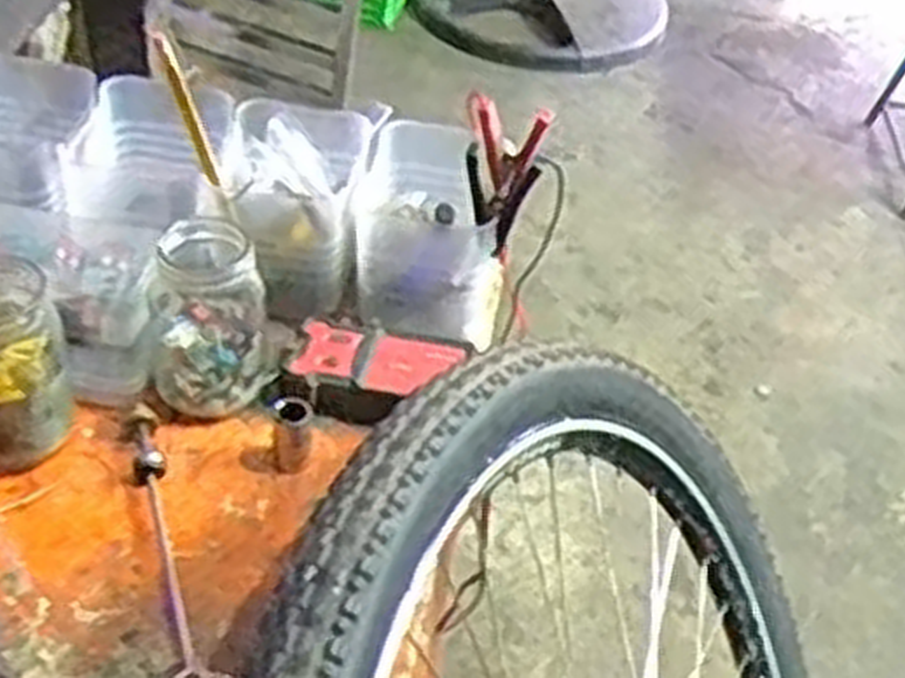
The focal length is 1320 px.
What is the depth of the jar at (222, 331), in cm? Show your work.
Opposite edges: (215, 217), (211, 419)
Real size ≈ 11.5 cm
Size in pixels = √((215 − 211)² + (419 − 217)²) = 202 px
Depth = focal length × real size / size in pixels = 1320 × 11.5 / 202 = 75.1 cm
